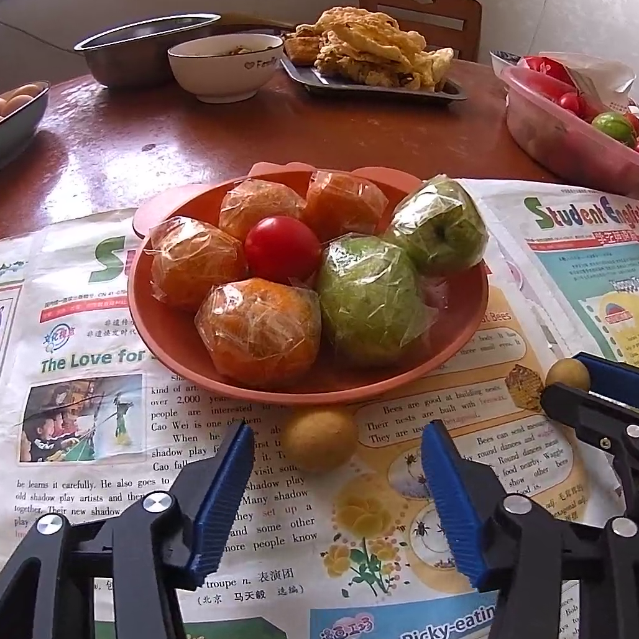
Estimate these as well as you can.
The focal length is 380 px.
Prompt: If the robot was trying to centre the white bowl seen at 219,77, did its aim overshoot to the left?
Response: no

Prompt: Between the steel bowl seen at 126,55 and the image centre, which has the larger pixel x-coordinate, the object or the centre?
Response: the centre

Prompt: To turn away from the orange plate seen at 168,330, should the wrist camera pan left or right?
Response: right

